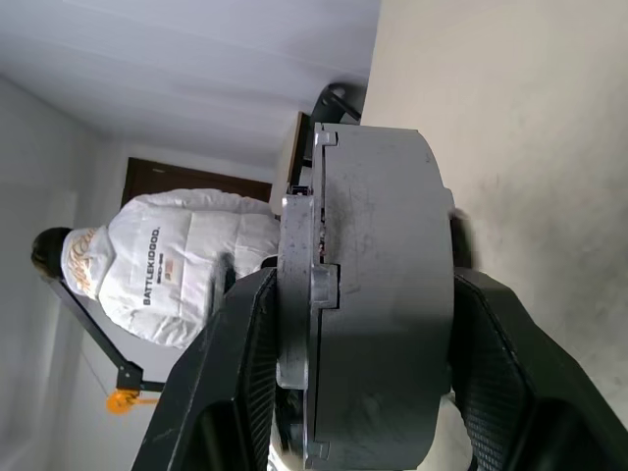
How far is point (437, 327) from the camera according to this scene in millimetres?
76

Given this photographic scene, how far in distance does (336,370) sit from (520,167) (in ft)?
0.659

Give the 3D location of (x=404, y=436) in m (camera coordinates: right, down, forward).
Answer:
(0.020, 0.042, 0.082)

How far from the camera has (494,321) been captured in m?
0.069

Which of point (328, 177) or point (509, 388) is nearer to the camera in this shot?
point (509, 388)

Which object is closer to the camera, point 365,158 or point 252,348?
point 252,348

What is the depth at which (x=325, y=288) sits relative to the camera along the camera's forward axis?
78mm

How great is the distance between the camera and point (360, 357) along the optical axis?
3.04 inches

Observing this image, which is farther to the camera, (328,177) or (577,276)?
(577,276)

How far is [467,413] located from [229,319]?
4.9cm

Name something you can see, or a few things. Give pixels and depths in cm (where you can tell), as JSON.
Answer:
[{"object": "lid", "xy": [296, 295], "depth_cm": 8.3}, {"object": "white padded jacket", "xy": [187, 266]}, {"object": "motor housing", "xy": [378, 295], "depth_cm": 7.8}, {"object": "dark door", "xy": [187, 181]}]

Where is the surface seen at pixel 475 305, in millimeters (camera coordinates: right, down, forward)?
(31, 13, 73)

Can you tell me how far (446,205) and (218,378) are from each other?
57 mm

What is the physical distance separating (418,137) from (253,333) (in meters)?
0.060

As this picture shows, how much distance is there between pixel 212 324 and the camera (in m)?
0.071

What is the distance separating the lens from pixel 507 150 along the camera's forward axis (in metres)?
0.240

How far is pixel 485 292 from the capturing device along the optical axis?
0.074 meters

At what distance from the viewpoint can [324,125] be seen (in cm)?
9.7
